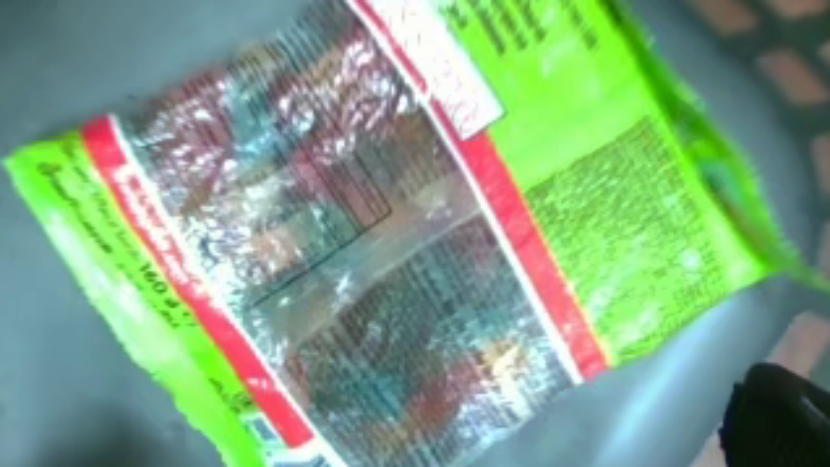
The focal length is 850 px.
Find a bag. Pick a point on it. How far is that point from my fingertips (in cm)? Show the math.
Where the fingertips would meet: pixel (301, 411), depth ≈ 9.5 cm
Bag: pixel (416, 217), depth ≈ 22.7 cm
Forward = object depth − fingertip depth = 22.7 − 9.5 = 13.2 cm
Right of the fingertips ≈ 2.9 cm
Down from the fingertips ≈ -0.5 cm
Total distance = √(forward² + right² + down²) = √(13.2² + 2.9² + (-0.5)²) = 13.5 cm
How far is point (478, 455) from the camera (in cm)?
24.2
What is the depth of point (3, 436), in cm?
22.8
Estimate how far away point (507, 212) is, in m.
0.229
